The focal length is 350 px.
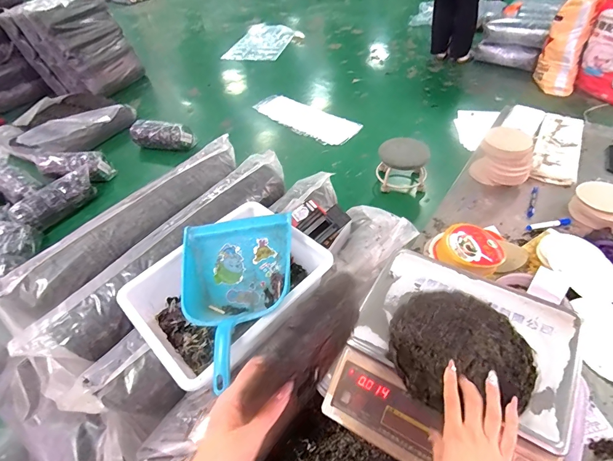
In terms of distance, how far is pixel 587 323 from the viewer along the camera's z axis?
2.695 feet

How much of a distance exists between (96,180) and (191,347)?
6.564 feet

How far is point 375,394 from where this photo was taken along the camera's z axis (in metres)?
0.563

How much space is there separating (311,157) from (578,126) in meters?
1.429

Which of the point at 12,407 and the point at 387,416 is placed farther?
the point at 12,407

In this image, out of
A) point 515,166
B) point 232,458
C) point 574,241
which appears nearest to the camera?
point 232,458

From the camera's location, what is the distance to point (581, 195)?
1065 mm

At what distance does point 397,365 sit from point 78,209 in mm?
2314

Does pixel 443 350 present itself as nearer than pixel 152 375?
Yes

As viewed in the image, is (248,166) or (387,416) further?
(248,166)

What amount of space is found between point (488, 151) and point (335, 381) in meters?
0.941

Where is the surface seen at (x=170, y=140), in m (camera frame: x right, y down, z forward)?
(-0.928, -0.610, 2.383)

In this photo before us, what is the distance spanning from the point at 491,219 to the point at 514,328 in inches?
24.84

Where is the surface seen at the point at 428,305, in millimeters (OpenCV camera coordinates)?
(198, 123, 571)

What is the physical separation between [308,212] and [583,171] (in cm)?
105.3

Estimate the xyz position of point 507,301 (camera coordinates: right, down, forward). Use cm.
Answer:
(33.9, 12.0, 59.1)

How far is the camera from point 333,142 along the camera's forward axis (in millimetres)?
2452

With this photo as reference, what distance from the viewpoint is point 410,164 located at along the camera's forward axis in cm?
197.2

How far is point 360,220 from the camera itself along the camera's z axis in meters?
0.898

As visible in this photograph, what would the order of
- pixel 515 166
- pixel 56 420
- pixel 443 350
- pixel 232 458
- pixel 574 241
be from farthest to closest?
pixel 515 166 > pixel 574 241 > pixel 56 420 > pixel 443 350 > pixel 232 458

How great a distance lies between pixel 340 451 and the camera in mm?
635

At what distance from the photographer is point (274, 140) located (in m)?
2.564

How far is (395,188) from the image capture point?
2.126 metres
